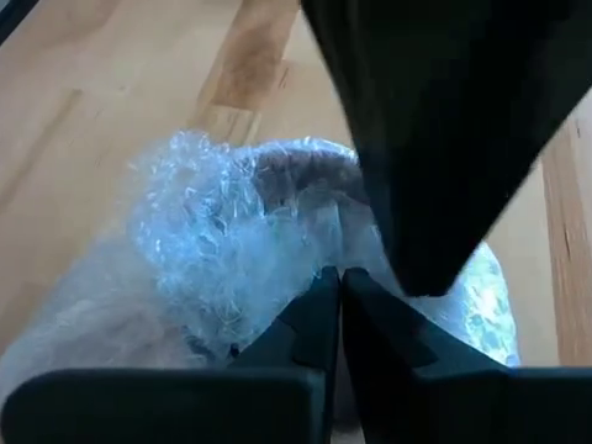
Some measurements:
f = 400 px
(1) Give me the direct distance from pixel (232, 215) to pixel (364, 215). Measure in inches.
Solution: 1.6 inches
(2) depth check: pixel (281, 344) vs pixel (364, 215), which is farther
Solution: Pixel (364, 215)
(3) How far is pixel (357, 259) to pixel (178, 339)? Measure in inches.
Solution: 2.2 inches
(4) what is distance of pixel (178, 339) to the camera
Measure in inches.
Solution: 4.6 inches
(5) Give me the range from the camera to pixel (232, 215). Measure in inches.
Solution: 5.0 inches
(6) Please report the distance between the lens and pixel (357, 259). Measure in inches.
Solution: 4.5 inches
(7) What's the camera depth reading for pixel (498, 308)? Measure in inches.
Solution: 4.2 inches
